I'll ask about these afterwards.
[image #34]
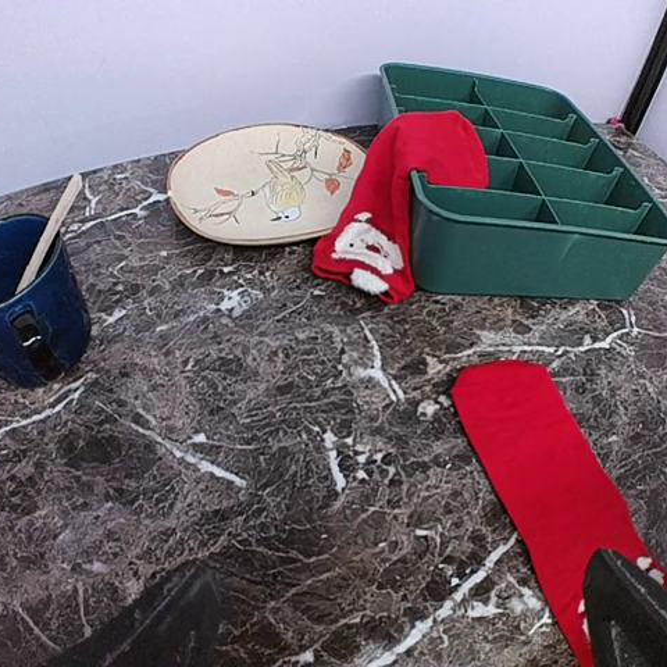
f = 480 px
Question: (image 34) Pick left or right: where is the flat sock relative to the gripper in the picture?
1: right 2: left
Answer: 1

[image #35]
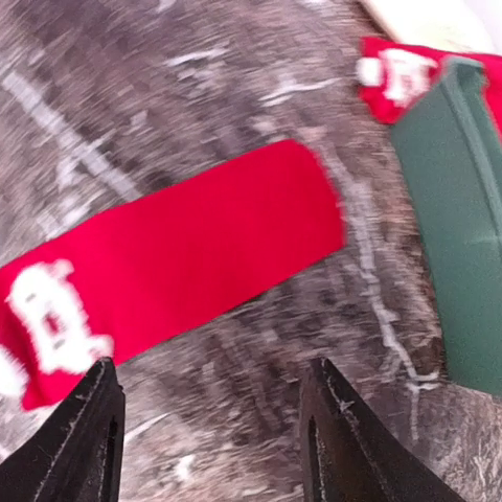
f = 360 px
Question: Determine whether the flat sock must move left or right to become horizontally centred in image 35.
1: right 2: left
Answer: 1

